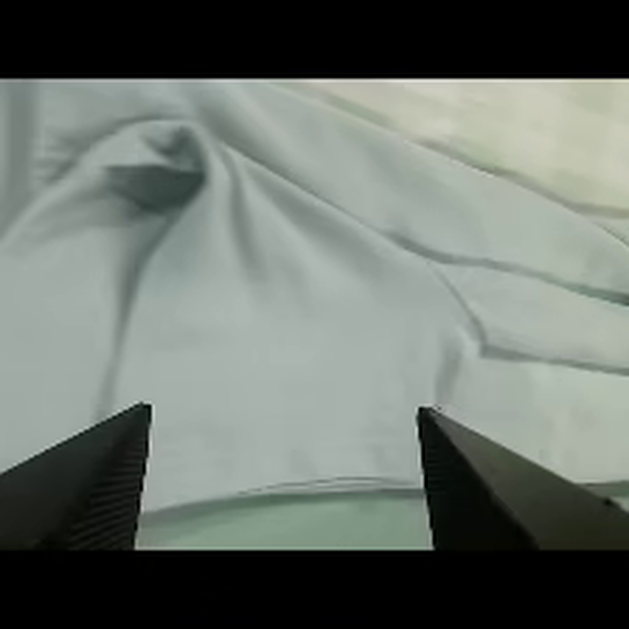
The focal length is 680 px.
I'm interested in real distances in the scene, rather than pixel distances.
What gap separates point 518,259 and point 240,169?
17.7 centimetres

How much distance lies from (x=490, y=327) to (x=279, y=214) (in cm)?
14.4

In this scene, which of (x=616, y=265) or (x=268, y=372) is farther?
(x=616, y=265)

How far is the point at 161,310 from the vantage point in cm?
29.0

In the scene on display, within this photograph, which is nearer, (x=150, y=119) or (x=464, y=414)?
(x=150, y=119)

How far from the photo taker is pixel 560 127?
1.286 feet

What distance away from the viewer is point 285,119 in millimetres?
309

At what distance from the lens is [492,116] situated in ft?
1.21

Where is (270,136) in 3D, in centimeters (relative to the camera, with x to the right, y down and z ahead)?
(-1.0, -8.6, 30.6)

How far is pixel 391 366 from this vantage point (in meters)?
0.35

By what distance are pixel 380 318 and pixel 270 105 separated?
117 mm

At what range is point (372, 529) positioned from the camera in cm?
35.0

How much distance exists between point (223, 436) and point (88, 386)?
6.6cm

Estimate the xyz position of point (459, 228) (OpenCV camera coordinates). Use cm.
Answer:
(8.9, -5.2, 36.3)

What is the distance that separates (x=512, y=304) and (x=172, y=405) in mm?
205

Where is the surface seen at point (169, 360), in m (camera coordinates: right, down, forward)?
(-0.054, 0.015, 0.294)

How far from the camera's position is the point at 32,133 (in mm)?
261

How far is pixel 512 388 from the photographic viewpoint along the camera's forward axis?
15.34 inches

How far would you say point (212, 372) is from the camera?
0.997 ft

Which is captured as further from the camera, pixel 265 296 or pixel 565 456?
pixel 565 456

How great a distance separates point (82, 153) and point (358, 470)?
0.20m
